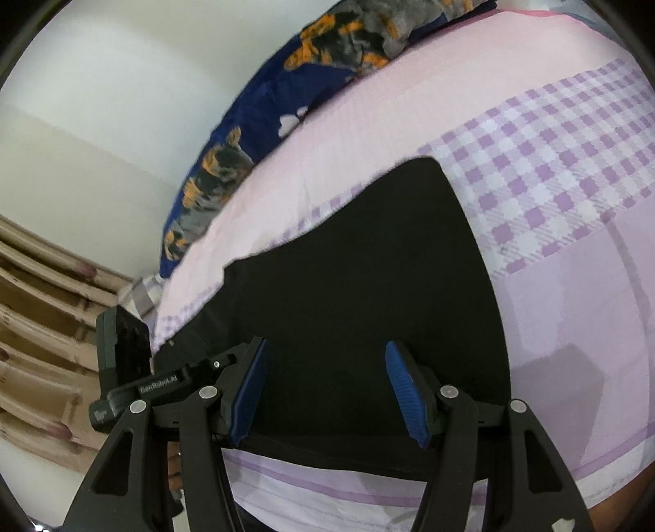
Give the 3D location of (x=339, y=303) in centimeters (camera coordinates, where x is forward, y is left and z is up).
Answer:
(18.2, -1.0, -1.9)

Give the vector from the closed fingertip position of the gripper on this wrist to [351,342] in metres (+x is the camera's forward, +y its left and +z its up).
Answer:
(0.036, -0.017, -0.007)

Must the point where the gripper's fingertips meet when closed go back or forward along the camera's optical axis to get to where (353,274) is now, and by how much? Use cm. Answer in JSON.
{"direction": "forward", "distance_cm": 5.5}

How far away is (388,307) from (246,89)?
1.416ft

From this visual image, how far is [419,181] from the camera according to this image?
0.547 feet

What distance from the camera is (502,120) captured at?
139 mm

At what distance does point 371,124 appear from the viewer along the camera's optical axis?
257 mm

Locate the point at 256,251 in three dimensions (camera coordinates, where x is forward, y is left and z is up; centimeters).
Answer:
(33.3, 9.2, 3.6)

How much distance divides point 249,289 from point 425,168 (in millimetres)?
213

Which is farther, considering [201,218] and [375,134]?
[201,218]

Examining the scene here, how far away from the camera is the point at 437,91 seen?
0.655ft

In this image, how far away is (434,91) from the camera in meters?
0.204

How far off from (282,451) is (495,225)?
0.757 feet

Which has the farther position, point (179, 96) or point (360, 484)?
point (179, 96)

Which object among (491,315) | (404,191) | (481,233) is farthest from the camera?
(404,191)

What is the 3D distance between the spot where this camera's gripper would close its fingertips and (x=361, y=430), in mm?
63

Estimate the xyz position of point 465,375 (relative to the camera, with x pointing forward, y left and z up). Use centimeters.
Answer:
(10.9, -7.2, -5.0)

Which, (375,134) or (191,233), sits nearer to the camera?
(375,134)

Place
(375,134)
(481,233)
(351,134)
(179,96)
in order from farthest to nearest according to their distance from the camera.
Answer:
(179,96) > (351,134) > (375,134) > (481,233)

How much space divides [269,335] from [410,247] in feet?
0.468

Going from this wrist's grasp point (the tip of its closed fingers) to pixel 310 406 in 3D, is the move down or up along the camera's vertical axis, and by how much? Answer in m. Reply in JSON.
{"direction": "down", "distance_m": 0.057}

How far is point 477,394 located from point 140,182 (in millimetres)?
841

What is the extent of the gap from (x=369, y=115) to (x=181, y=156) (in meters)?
0.513

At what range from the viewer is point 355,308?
0.172 meters

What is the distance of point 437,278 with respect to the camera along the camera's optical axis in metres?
0.140

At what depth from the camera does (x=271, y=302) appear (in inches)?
9.35

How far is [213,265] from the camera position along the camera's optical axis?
17.04 inches
